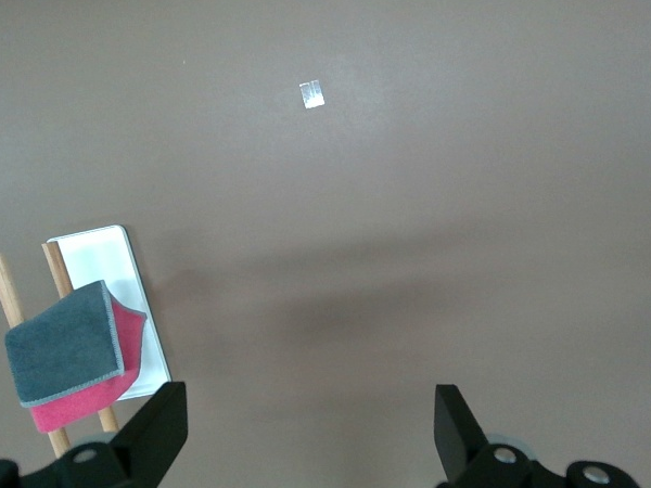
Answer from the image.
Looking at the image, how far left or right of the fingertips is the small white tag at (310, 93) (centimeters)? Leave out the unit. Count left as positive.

2.5

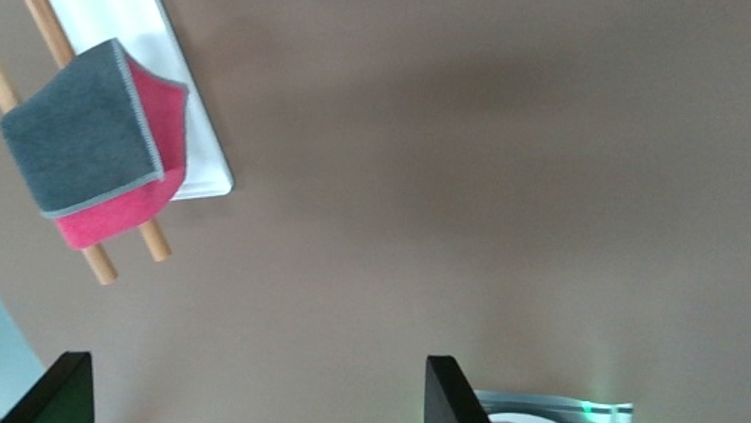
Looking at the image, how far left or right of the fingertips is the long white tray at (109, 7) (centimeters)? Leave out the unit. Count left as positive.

15.0

